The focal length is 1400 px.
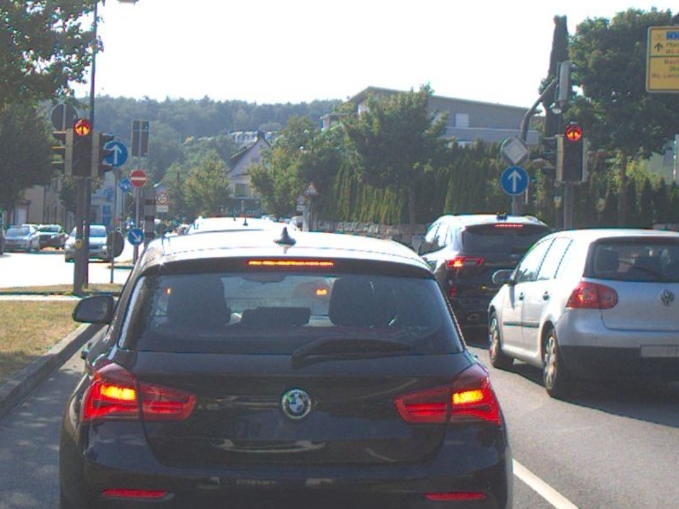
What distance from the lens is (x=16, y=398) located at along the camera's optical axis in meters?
11.2

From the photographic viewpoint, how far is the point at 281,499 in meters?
4.94

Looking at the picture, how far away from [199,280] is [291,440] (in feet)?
2.22

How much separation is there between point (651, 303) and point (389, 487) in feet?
25.8

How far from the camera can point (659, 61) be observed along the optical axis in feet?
94.4

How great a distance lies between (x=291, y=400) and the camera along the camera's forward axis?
4859 millimetres

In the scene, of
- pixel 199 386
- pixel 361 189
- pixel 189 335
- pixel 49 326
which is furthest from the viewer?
pixel 361 189

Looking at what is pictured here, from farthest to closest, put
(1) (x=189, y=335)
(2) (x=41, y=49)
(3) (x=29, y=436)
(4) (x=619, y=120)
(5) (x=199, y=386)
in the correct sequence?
1. (4) (x=619, y=120)
2. (2) (x=41, y=49)
3. (3) (x=29, y=436)
4. (1) (x=189, y=335)
5. (5) (x=199, y=386)

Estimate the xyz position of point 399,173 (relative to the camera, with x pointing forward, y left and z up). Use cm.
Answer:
(6202, -264, 340)

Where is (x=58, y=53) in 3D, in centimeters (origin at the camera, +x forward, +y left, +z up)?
(1658, 338, 231)

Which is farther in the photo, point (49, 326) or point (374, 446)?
point (49, 326)

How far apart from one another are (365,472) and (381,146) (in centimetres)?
5687

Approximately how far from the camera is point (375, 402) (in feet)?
16.1

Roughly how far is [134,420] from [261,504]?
20.8 inches

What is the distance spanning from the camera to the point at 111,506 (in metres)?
4.81

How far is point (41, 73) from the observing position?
55.9ft

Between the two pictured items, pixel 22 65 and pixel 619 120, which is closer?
pixel 22 65

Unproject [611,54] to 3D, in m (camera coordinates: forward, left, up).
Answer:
(54.01, -10.27, 7.25)

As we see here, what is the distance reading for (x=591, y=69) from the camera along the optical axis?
177 ft

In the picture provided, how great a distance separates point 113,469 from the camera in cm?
487

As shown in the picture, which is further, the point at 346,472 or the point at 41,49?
the point at 41,49

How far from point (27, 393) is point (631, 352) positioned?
17.0 feet

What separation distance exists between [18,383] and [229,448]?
23.7 feet
